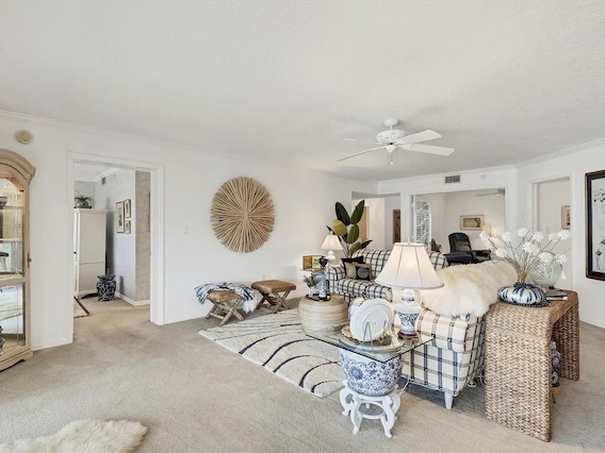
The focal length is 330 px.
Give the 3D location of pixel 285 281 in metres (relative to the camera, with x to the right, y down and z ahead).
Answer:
(-0.28, 0.93, 5.49)

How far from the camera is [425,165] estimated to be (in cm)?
557

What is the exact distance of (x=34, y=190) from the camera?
319 centimetres

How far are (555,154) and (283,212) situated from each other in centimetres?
408

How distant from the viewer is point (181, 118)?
10.5 feet

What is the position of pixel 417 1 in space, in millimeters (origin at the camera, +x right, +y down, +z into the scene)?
(540, -1066, 1552)

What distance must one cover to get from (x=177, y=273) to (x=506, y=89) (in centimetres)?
402

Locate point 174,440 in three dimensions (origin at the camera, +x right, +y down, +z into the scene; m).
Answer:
(-0.75, 1.26, 1.88)

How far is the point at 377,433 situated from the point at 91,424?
1745 millimetres

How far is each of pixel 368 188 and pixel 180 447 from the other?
20.4 ft

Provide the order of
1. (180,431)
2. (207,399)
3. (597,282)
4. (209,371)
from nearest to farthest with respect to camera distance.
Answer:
(180,431) < (207,399) < (209,371) < (597,282)

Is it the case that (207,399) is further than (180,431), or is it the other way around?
(207,399)

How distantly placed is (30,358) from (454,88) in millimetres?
4377

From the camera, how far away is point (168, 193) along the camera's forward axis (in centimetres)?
416

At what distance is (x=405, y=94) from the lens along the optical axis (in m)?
2.64

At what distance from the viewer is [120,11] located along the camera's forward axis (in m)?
1.61

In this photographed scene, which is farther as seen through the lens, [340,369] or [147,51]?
[340,369]

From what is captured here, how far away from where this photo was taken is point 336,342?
2084 millimetres

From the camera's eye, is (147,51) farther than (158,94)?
No

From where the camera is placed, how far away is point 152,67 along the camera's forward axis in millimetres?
2176

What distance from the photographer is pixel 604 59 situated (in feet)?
6.96

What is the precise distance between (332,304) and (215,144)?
249cm

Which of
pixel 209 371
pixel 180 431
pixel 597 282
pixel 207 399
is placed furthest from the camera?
pixel 597 282
